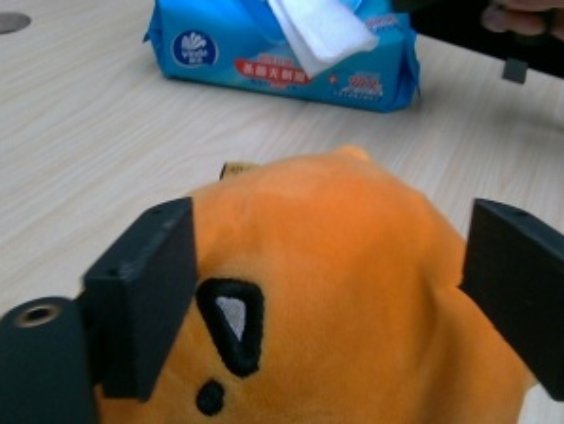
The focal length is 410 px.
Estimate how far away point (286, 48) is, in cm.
29.4
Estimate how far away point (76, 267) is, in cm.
20.7
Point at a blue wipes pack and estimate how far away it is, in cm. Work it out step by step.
Position in the image: (224, 36)
Edge pixels: (156, 9), (414, 51)
Size in pixels = sqrt((414 - 156)^2 + (51 - 9)^2) = 261 px
Actual size: about 18.8 cm
Distance from the camera = focal length * actual size / size in pixels = 410 * 18.8 / 261 = 29.5 cm
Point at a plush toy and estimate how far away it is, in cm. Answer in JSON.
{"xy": [335, 334], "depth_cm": 12.4}
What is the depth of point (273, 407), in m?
0.121
